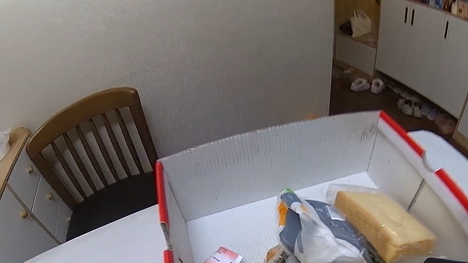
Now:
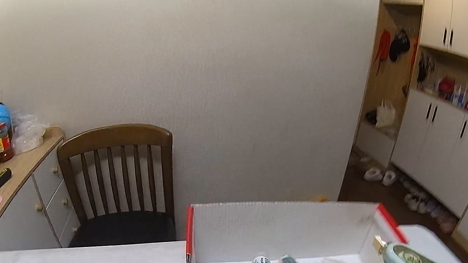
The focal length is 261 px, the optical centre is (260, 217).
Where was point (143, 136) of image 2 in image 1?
[108, 102]
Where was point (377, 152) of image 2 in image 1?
[359, 62]
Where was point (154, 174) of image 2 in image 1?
[130, 136]
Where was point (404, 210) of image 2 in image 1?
[400, 115]
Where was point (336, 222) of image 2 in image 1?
[335, 139]
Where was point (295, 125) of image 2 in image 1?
[266, 48]
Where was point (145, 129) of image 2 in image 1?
[107, 94]
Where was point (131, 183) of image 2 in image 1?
[110, 152]
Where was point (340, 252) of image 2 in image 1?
[347, 172]
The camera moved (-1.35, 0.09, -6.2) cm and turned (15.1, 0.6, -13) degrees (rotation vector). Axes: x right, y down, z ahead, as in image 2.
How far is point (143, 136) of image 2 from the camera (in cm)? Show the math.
Match in image 1: (108, 102)
Lens distortion: too large to triangulate
Depth by eye ~ 83.5 cm
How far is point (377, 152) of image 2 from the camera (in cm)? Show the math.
Match in image 1: (359, 62)
Lens distortion: too large to triangulate
Depth by eye ~ 261.5 cm
